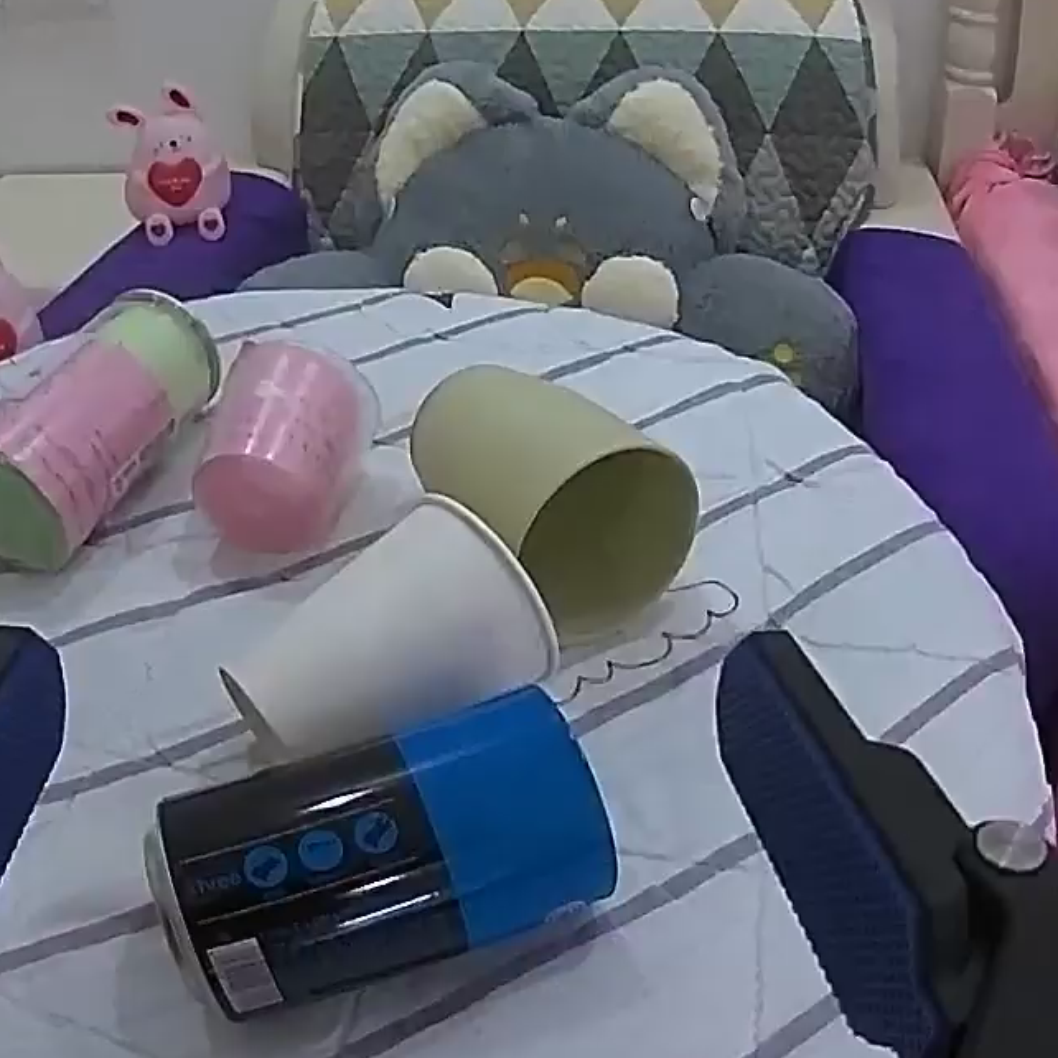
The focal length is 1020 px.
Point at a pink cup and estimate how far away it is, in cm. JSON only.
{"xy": [290, 430], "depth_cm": 38.8}
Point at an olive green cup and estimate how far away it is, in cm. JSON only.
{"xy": [592, 505], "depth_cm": 36.7}
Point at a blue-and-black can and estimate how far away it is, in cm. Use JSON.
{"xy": [308, 877], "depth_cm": 21.5}
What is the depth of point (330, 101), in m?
1.143
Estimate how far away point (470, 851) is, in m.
0.221
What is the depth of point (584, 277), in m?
0.959
